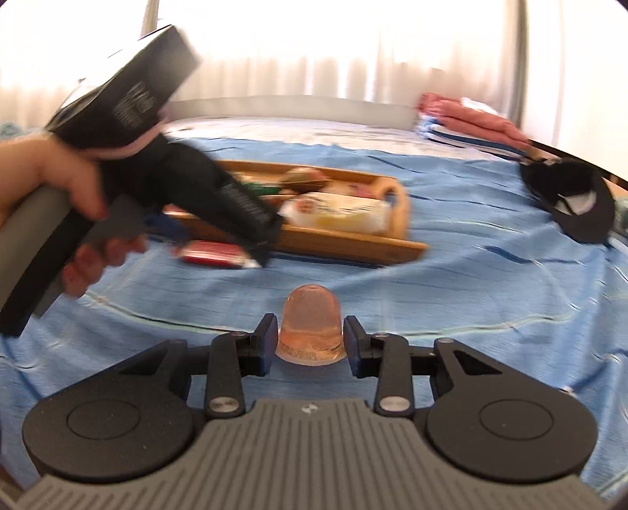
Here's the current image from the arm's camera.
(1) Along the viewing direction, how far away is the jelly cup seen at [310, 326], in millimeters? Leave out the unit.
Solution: 134
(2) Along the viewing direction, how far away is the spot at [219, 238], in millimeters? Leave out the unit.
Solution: 274
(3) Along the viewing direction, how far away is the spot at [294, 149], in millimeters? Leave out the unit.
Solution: 709
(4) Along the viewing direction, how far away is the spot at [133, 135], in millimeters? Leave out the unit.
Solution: 107
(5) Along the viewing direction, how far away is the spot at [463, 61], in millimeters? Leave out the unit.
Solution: 1289
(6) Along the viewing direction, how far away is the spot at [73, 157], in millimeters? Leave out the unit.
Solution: 100
